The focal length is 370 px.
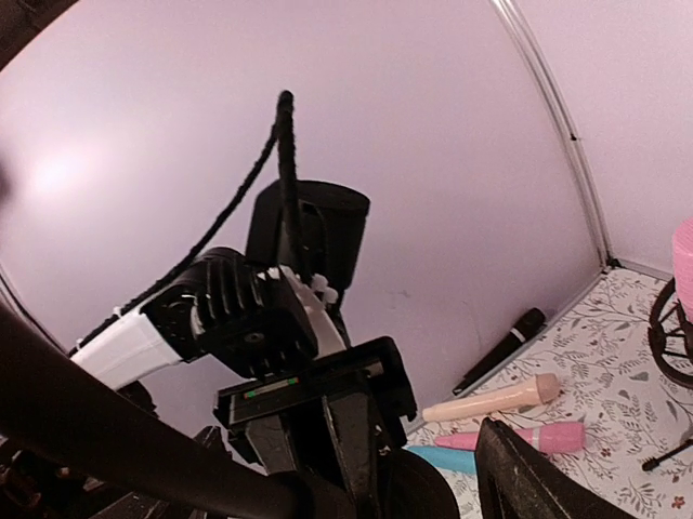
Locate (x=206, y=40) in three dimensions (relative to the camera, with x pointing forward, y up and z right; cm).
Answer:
(46.2, 32.7, -21.3)

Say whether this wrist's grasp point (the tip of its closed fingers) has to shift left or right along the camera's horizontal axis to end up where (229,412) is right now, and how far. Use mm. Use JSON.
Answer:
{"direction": "left", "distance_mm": 63}

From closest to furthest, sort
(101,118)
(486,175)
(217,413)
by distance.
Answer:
1. (217,413)
2. (101,118)
3. (486,175)

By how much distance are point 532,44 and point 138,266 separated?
0.78 m

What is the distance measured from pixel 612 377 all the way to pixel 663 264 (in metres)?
0.28

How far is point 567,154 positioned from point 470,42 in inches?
11.43

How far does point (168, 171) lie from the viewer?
49.6 cm

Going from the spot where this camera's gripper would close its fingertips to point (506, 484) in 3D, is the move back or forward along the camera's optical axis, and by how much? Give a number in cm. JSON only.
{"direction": "back", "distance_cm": 1.9}

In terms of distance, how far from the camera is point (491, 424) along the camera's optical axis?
0.289 feet

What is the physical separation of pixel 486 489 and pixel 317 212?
162 mm

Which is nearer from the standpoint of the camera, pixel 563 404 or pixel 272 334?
pixel 272 334

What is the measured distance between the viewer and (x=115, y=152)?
1.542 feet

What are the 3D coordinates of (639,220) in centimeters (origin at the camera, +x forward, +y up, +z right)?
(55.0, 7.1, 55.6)

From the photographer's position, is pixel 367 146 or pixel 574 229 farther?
pixel 574 229

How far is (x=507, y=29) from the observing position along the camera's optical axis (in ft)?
1.81

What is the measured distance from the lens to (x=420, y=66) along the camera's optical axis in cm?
53.9

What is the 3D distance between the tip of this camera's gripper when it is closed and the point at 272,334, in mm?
49

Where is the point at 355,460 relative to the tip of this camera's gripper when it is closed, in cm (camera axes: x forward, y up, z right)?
(4.5, -3.2, 0.2)

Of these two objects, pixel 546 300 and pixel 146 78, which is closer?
pixel 146 78

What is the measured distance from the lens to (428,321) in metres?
0.64

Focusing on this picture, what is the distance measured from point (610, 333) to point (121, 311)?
68.8cm

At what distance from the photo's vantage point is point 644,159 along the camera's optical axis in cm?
47.1

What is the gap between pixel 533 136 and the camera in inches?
23.90

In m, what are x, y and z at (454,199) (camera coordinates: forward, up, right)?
(0.600, 0.097, 0.179)

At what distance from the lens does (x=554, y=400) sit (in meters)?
0.48

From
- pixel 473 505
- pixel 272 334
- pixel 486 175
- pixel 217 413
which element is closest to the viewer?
pixel 272 334

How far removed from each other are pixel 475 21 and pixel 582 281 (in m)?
0.57
